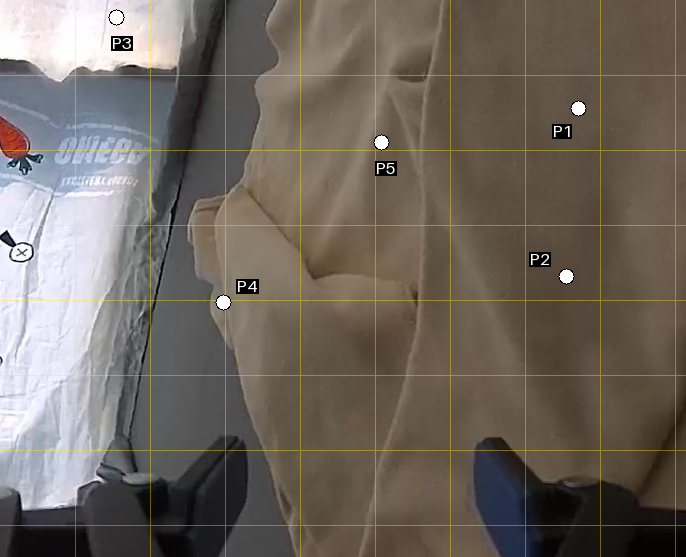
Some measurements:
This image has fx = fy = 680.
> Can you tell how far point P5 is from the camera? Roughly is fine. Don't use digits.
eleven inches
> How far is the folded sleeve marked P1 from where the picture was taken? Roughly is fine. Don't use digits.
six inches
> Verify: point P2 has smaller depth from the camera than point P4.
yes
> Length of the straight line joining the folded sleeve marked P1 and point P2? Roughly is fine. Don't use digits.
two inches
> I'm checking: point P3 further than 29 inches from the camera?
no
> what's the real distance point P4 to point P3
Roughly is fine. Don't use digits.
ten inches
